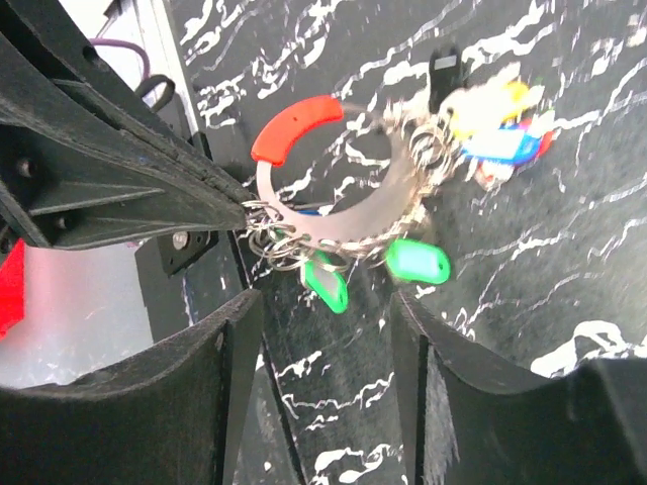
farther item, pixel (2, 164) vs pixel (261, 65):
pixel (261, 65)
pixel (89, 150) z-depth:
14.8 centimetres
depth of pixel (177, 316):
40.6 centimetres
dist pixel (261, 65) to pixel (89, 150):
29.2 centimetres
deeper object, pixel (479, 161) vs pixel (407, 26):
pixel (407, 26)
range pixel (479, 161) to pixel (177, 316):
29.3 centimetres
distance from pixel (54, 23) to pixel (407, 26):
24.3 centimetres
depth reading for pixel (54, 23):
14.8 centimetres
